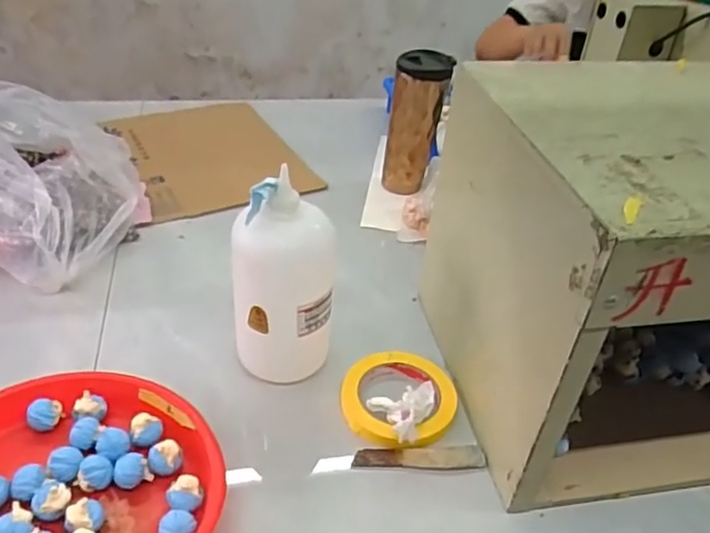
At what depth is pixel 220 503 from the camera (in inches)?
18.67

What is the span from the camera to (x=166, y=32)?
200.4 centimetres

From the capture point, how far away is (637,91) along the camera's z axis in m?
0.545

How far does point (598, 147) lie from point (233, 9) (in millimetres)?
1828

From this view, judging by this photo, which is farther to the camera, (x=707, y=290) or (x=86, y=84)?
(x=86, y=84)

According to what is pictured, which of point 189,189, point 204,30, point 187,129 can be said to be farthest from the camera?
point 204,30

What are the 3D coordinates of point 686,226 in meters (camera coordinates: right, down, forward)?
(0.195, -0.024, 0.363)

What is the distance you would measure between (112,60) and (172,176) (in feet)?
4.454

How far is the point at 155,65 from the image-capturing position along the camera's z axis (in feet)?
6.730

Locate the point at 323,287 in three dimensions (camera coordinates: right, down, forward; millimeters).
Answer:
(-29, 19, 565)

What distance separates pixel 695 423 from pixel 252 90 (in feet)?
6.090

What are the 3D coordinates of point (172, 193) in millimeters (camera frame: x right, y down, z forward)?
(-256, -102, 867)

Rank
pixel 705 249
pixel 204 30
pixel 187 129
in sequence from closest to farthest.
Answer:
pixel 705 249 → pixel 187 129 → pixel 204 30

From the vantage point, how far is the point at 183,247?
0.779 metres

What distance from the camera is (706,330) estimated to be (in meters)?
0.663

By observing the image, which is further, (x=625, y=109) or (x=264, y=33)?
(x=264, y=33)

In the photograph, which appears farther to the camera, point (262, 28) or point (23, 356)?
point (262, 28)

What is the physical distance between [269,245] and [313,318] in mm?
83

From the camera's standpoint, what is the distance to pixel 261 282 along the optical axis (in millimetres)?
545

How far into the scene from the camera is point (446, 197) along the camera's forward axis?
0.617 m

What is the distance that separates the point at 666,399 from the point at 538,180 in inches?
13.15

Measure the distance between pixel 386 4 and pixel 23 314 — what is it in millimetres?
1713

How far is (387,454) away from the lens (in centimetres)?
55.0
